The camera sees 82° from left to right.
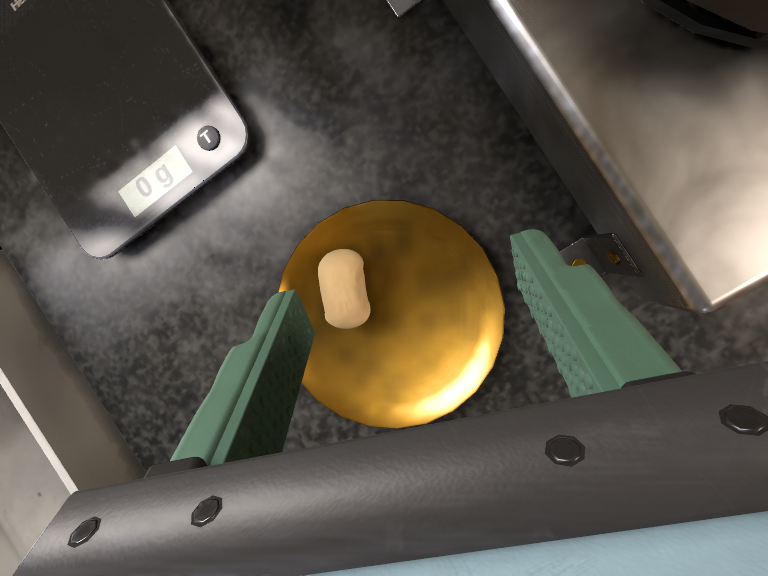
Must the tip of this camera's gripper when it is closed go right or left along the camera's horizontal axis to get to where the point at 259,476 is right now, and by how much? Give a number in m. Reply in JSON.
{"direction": "left", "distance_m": 0.026}

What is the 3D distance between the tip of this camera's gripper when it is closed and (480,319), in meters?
0.18

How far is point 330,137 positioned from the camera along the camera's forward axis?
0.33m

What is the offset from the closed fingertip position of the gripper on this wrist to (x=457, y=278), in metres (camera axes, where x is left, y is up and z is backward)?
(-0.046, 0.007, -0.168)

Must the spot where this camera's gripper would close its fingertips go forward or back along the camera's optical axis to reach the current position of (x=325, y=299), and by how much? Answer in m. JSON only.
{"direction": "forward", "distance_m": 0.146}

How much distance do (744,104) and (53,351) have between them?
523 mm

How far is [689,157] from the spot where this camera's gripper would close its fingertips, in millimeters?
160

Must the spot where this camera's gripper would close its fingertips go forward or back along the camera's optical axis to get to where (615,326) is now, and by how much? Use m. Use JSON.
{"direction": "back", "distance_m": 0.063}

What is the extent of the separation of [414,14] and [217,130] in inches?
6.46

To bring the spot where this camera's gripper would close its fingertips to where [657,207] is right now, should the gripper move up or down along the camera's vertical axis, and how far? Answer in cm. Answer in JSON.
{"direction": "up", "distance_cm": 3.8}

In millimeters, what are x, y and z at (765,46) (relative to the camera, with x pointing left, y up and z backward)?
(-168, 107, -194)

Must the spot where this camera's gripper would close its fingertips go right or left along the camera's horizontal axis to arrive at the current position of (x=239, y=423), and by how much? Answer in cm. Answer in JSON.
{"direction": "left", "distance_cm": 4.0}

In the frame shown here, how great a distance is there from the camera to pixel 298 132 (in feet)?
1.09

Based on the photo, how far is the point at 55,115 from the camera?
343 mm

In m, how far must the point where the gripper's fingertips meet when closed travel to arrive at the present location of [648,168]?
0.14

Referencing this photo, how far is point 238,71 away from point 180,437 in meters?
0.30

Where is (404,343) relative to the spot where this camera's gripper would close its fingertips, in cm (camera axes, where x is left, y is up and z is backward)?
(-0.8, -4.2, -17.9)

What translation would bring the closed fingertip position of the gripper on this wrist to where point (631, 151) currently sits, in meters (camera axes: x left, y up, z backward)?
(-0.111, 0.065, -0.059)

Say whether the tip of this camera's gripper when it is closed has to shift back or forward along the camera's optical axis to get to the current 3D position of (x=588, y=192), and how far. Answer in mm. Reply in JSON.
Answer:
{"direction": "forward", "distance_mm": 98}

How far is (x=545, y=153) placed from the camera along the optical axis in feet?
0.91
